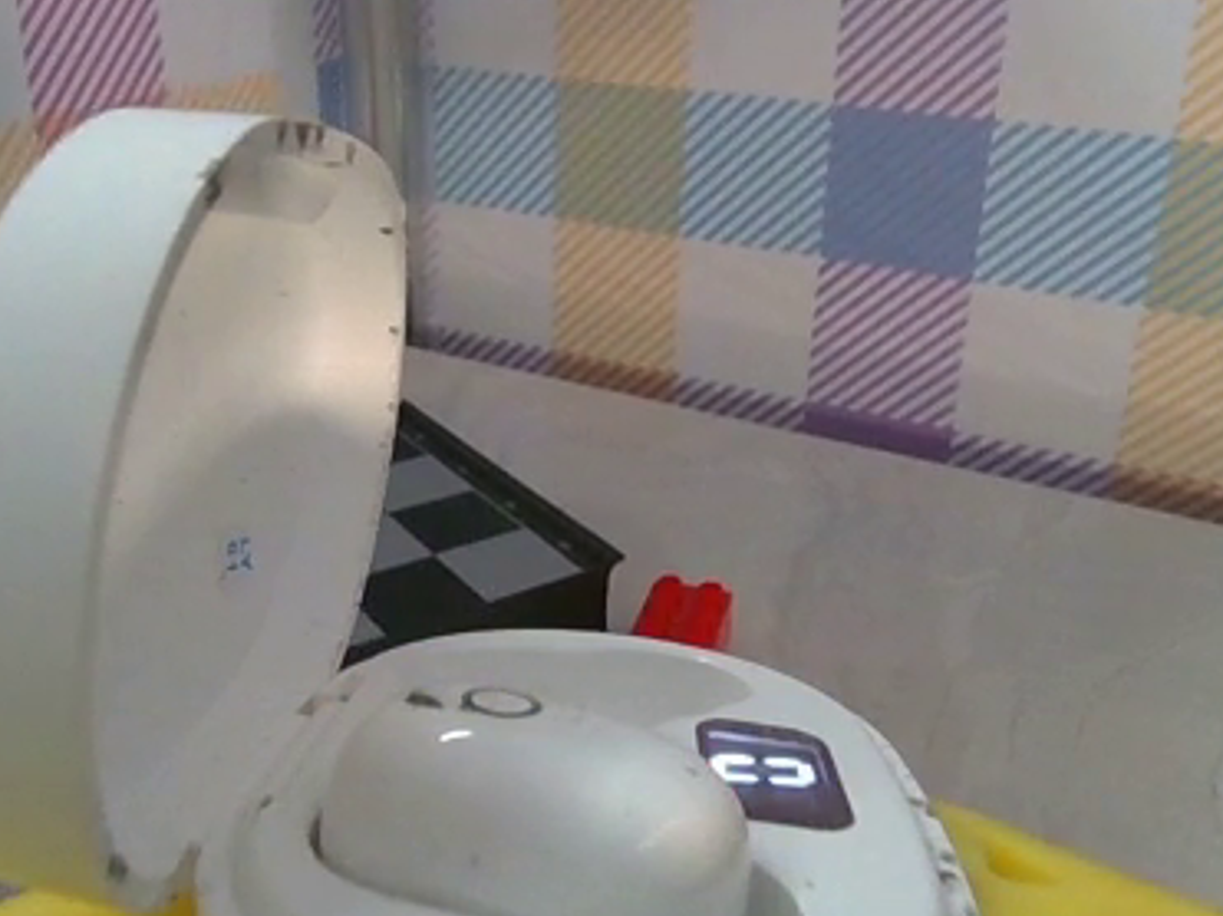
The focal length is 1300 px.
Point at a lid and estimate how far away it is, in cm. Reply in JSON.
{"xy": [113, 291], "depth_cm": 5.8}
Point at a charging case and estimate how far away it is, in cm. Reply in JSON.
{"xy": [90, 746], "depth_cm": 5.7}
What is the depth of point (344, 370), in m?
0.098
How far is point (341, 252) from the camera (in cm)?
9.2
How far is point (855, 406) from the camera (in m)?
0.770
